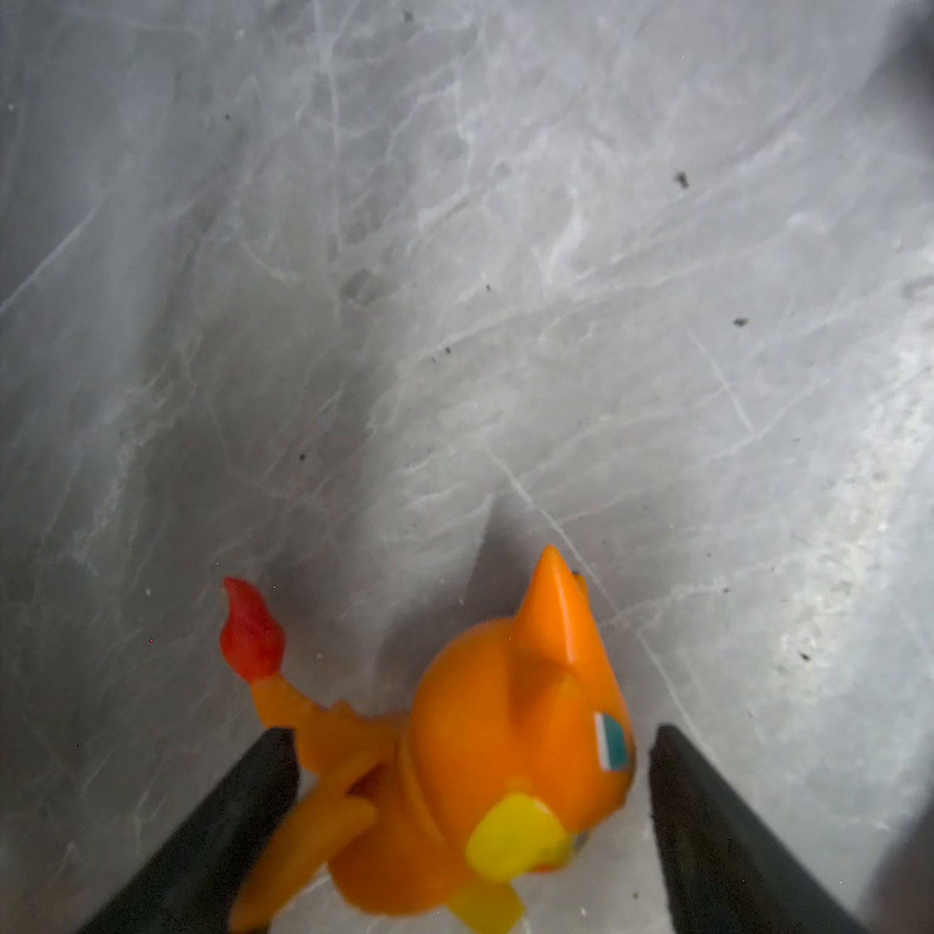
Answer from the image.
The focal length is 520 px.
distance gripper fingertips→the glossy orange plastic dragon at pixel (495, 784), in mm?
The fingertips are 15 millimetres from the glossy orange plastic dragon at pixel (495, 784).
